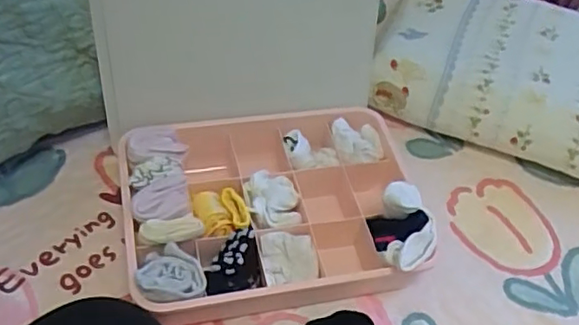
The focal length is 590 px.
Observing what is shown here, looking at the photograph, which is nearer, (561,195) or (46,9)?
(46,9)

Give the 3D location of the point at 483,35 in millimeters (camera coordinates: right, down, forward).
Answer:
(267, -174, 821)

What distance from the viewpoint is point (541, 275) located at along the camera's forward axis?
2.131 ft

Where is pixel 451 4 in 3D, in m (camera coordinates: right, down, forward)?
(0.233, -0.226, 0.863)

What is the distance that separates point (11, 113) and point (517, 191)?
0.58 meters

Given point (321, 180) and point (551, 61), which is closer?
point (321, 180)

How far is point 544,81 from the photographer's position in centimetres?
75.4

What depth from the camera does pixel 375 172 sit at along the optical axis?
2.274 feet

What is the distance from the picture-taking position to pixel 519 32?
83.0 cm

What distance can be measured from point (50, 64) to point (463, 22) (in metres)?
0.54

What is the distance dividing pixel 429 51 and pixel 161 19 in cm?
34.5

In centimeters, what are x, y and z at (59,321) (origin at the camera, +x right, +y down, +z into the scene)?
(-18.2, 12.6, 47.0)

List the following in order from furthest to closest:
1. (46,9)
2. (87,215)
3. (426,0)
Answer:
(426,0)
(87,215)
(46,9)

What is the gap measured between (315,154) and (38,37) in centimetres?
31.2

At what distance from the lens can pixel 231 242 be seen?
58.8 cm

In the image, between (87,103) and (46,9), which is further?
(87,103)

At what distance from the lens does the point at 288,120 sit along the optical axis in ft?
2.31

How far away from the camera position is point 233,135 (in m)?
0.70

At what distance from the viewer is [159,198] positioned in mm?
596

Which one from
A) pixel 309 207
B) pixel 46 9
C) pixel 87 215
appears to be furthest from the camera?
pixel 309 207

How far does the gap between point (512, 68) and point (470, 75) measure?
6.1 centimetres

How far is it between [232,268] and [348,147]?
8.45 inches

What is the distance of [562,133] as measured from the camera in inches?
28.27
